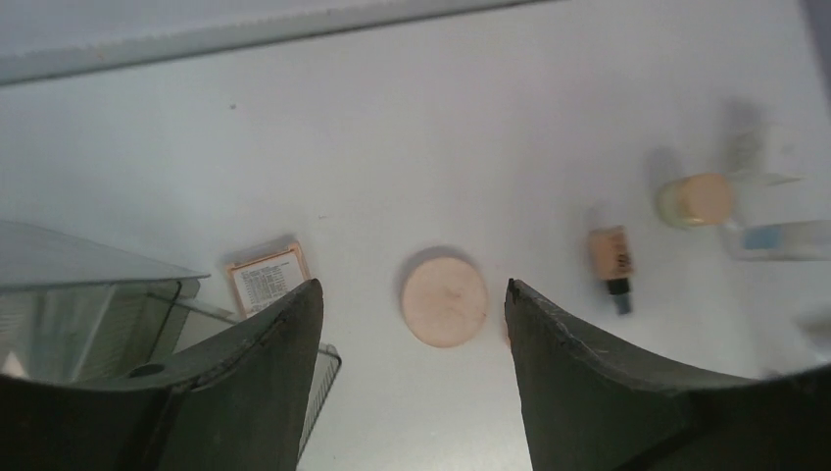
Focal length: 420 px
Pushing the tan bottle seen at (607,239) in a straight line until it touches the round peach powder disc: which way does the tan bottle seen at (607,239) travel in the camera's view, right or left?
Left
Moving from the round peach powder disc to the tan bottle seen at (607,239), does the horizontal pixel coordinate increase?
Yes
